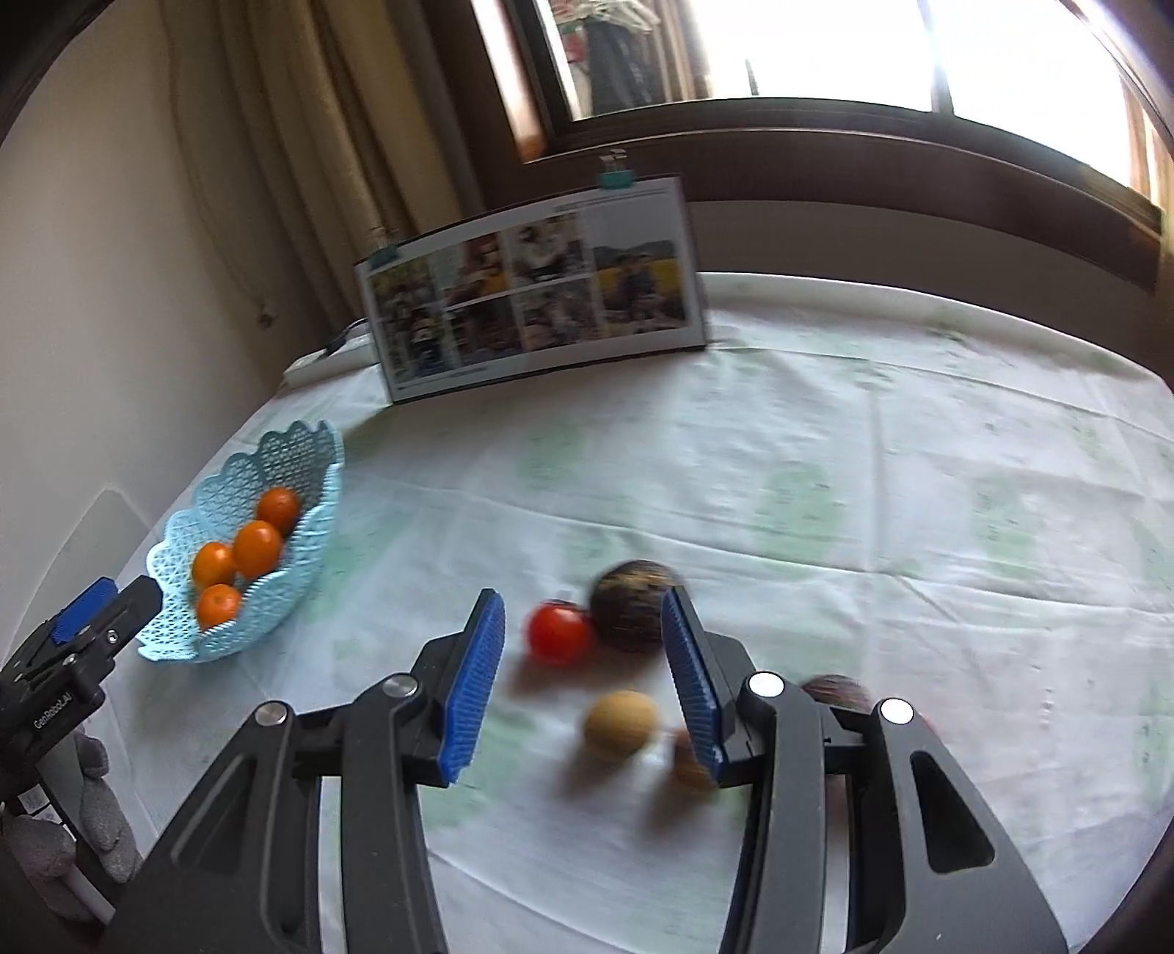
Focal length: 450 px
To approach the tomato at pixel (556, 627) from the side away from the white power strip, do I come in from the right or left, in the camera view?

right

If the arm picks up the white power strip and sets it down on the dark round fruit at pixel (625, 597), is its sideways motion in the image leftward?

no

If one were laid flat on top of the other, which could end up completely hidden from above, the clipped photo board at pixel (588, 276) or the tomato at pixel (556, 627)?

the tomato

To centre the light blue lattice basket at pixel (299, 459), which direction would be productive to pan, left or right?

left

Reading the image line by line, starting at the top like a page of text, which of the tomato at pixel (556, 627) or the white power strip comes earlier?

the white power strip

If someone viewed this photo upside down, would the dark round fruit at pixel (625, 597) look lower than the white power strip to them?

no

